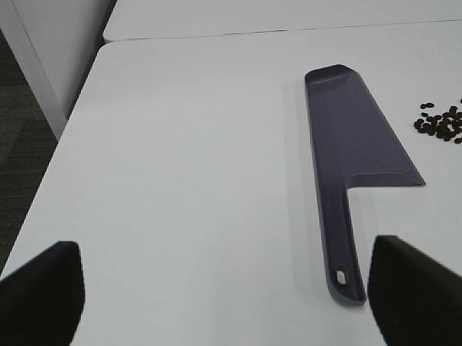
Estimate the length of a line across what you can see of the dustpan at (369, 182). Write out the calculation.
Real size ≈ 11.5 cm
Endpoints: (315, 189), (420, 176)
Size in the image = √((420 - 315)² + (189 - 176)²) = 106 px
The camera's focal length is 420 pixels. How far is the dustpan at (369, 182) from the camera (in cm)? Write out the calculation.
Depth = focal length · real size / size in the image = 420 · 11.5 / 106 = 45.6 cm
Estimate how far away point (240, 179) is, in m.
0.464
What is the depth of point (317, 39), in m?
0.639
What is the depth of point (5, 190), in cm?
130.0
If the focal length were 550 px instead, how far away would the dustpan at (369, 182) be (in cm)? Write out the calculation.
Depth = focal length · real size / size in the image = 550 · 11.5 / 106 = 59.7 cm
